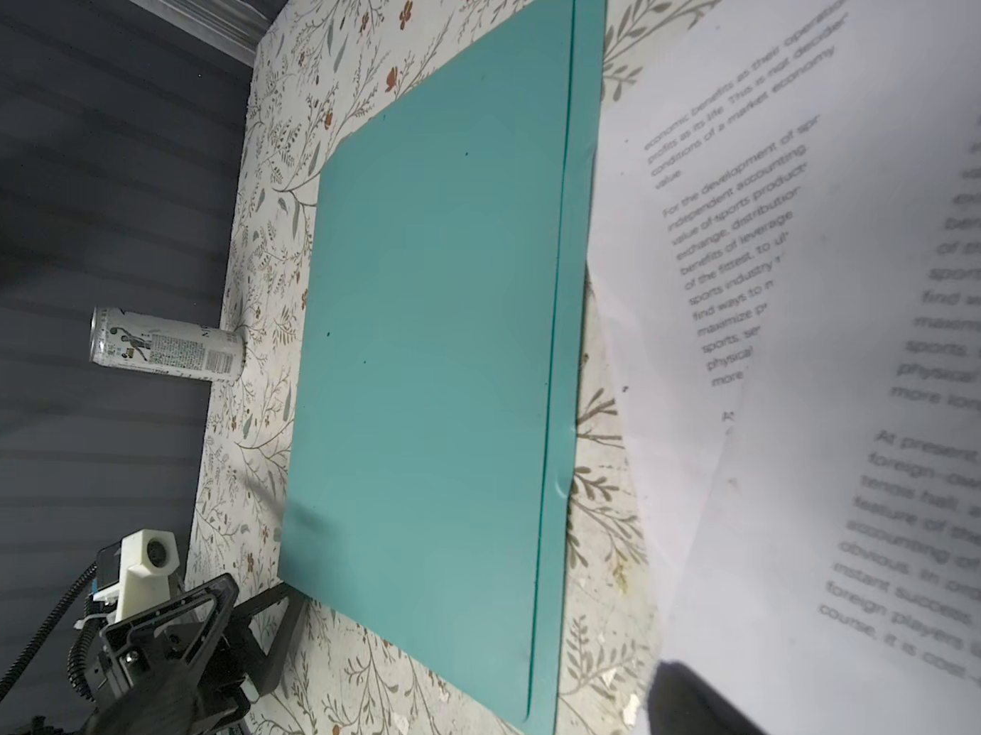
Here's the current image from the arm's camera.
**Question:** When passing the folder at (430, 370) over to the files at (724, 221), does the object travel rightward in the photo?
A: yes B: no
**Answer:** A

**Question:** For which would a laser rangefinder at the camera measure a longer light flight time: the folder at (430, 370) or the files at (724, 221)?
A: the files B: the folder
**Answer:** B

**Question:** If this photo were flipped upside down, would the files at (724, 221) appear above the folder at (430, 370)?
A: yes B: no
**Answer:** B

**Question:** Once the picture is given a quarter turn to the left, is the folder at (430, 370) positioned higher or lower than the files at (724, 221)?
A: lower B: higher
**Answer:** A

**Question:** With image rows numbered from the top starting at zero, is the row number of the folder at (430, 370) smaller than that of the files at (724, 221)?
A: yes B: no
**Answer:** B

